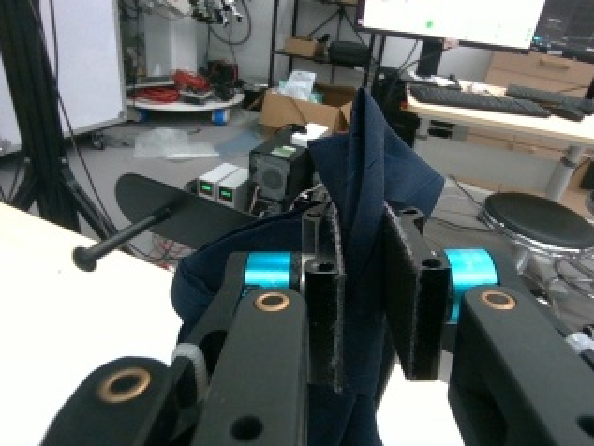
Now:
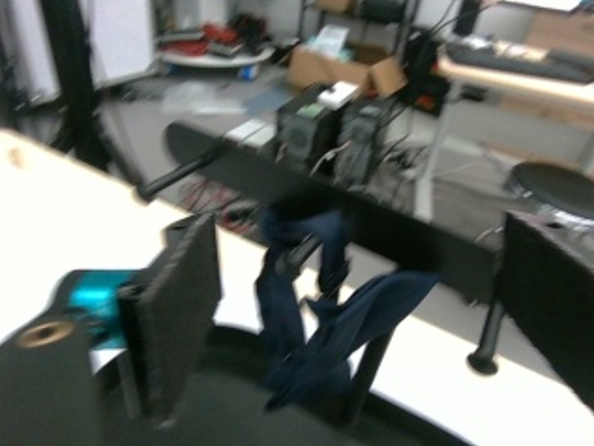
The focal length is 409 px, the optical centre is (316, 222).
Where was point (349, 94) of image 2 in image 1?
[322, 134]
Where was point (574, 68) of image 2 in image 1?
[533, 102]
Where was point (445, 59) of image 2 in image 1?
[410, 97]
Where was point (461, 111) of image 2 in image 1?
[431, 146]
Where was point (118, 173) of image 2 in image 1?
[87, 223]
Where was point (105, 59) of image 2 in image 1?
[74, 107]
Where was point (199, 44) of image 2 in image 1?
[170, 90]
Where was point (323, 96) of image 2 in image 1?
[295, 137]
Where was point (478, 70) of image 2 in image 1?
[443, 107]
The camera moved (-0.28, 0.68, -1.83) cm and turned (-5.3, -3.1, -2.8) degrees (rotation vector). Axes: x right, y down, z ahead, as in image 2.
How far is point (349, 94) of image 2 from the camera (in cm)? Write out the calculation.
Same point in image 1: (322, 134)
Lens distortion: small
With the camera's turn undone = (322, 134) rotated by (5.3, 3.1, 2.8) degrees = (350, 94)
Shift in x = 350 - 349 = 1 px, too small to triangulate
Estimated depth ≈ 162.0 cm
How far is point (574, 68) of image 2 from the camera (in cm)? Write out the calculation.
Same point in image 1: (533, 102)
Lens distortion: small
With the camera's turn undone = (533, 102) rotated by (5.3, 3.1, 2.8) degrees = (577, 67)
Shift in x = 577 - 574 = 3 px, too small to triangulate
Estimated depth ≈ 127.5 cm
